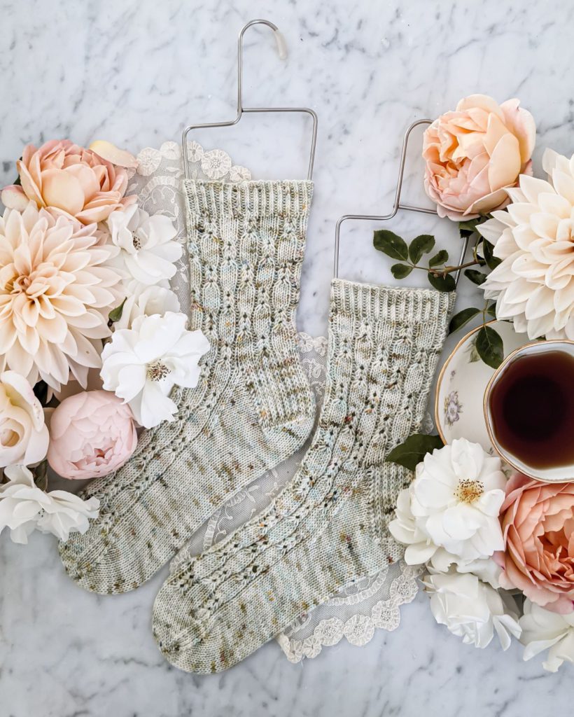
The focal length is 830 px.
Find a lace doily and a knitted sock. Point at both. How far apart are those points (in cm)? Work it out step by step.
Lace doily: pixel (263, 489), depth ~ 60.3 cm
Knitted sock: pixel (227, 391), depth ~ 60.2 cm
Offset in the image plane ~ 7.7 cm
Depth offset = 60.3 - 60.2 = 0.1 cm
Total distance = sqrt(offset in the image plane**2 + depth offset**2) = sqrt(7.7**2 + 0.1**2) = 7.7 cm
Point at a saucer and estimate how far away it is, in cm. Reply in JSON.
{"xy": [469, 388], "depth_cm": 57.2}
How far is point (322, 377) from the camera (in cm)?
60.6
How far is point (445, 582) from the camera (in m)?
0.549
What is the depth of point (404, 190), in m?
0.601
